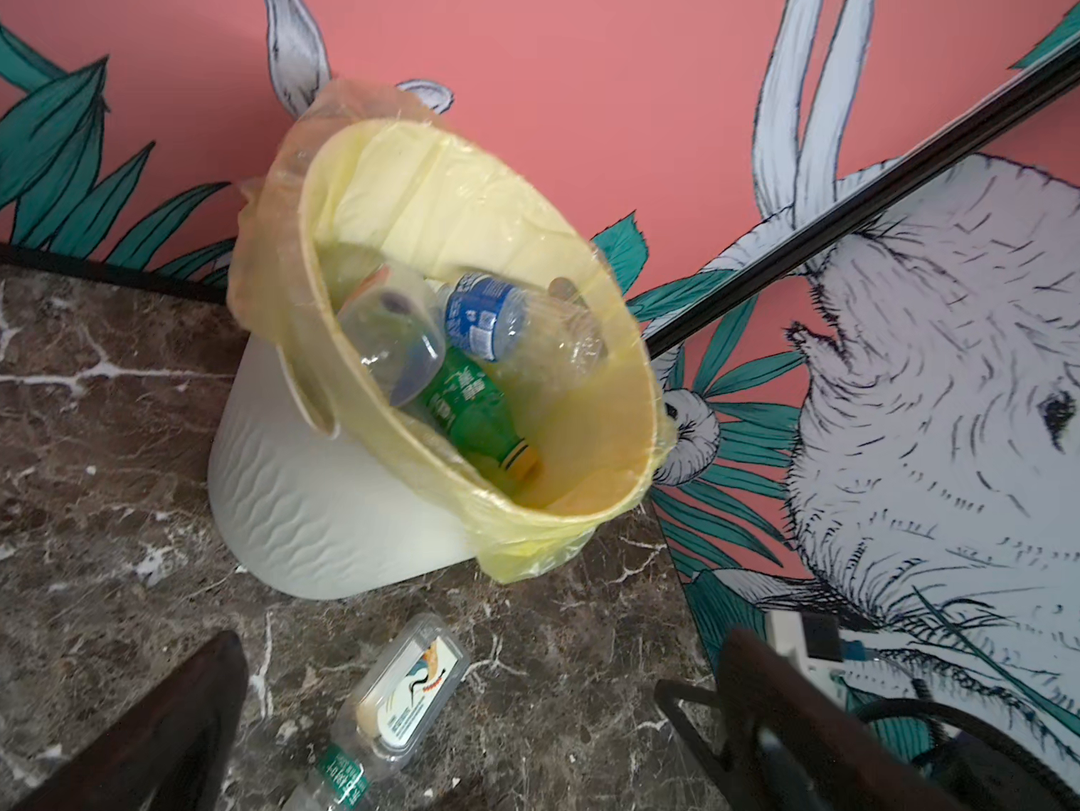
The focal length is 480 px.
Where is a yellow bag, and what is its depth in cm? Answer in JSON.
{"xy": [375, 179], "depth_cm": 33.4}
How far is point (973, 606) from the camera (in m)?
0.56
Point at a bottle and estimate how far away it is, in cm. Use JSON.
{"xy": [394, 704], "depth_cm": 37.3}
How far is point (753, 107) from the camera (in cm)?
51.9
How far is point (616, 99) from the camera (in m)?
0.47
